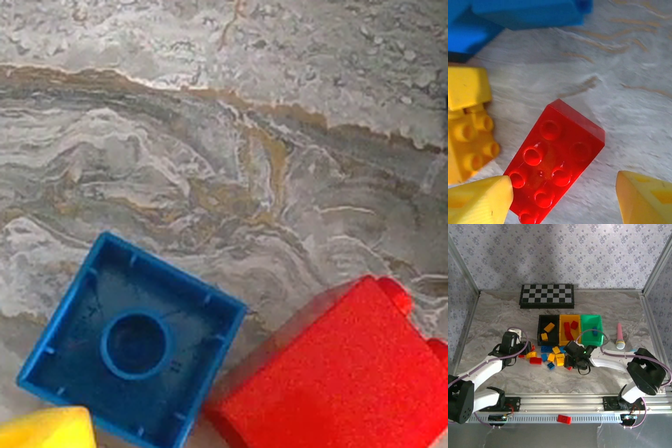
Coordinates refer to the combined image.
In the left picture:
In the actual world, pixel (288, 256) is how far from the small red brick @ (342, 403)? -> about 4.5 centimeters
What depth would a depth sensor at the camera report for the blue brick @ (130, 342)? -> about 13.7 centimeters
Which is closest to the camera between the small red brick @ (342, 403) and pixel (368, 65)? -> the small red brick @ (342, 403)
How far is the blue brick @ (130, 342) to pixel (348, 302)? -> about 4.3 centimeters
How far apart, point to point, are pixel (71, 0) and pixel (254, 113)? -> about 5.2 centimeters
